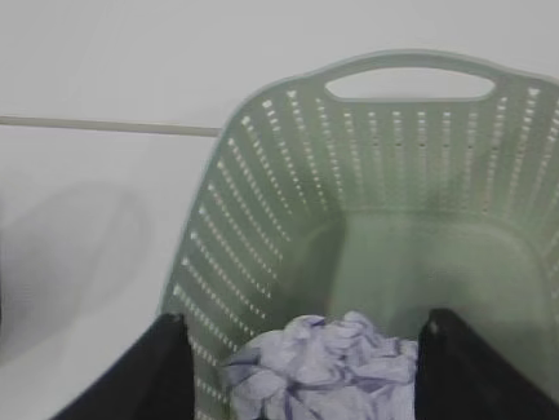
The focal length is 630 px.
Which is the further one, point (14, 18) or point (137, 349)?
point (14, 18)

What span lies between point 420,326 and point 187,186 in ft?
0.51

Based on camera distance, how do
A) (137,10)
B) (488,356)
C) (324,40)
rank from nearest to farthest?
(488,356)
(324,40)
(137,10)

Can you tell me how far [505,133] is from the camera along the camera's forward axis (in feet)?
0.85

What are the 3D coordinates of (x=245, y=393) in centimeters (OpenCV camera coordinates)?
(-1.3, 7.1, 24.8)

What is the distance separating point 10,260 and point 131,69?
14.8 centimetres

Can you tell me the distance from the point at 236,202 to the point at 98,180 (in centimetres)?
14.8

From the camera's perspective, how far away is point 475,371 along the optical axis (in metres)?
0.09

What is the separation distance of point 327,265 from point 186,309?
10.0 centimetres

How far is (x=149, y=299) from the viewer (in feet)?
1.09

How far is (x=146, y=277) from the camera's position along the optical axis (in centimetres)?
34.1

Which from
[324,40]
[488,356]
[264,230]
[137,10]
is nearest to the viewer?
[488,356]

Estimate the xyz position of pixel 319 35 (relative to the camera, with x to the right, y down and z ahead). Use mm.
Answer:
(26, -113, 408)

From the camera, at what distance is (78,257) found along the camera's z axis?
0.36 m

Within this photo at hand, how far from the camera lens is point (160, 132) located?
1.293 feet

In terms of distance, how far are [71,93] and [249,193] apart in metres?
0.21

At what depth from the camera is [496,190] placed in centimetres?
28.9

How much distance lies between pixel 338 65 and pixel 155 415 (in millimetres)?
191

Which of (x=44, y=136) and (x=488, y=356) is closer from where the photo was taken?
(x=488, y=356)

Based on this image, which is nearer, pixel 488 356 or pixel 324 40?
pixel 488 356

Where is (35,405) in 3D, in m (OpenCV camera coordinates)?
(-0.118, 0.095, 0.318)

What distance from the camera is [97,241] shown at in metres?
0.36

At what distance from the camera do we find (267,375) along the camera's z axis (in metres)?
0.24
